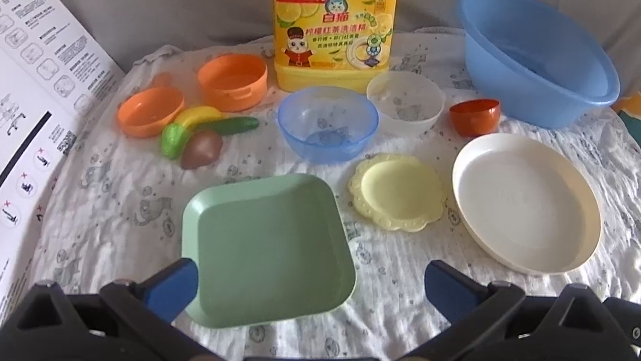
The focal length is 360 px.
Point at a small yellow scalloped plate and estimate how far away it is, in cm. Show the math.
Pixel: (396, 190)
Edges: (348, 187), (445, 197)
Size in the image = √((445 - 348)² + (197 - 187)²) = 98 px
Physical size ≈ 10.0 cm
Distance = focal length · physical size / size in the image = 360 · 10.0 / 98 = 36.7 cm
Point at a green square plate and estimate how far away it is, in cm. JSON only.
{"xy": [266, 246], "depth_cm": 30.8}
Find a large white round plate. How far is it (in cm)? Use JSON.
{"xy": [525, 203], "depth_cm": 33.6}
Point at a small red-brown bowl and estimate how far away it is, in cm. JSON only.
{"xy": [473, 116], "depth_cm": 37.1}
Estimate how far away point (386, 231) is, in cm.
32.1
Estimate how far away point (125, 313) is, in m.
0.076
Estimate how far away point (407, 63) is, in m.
0.490
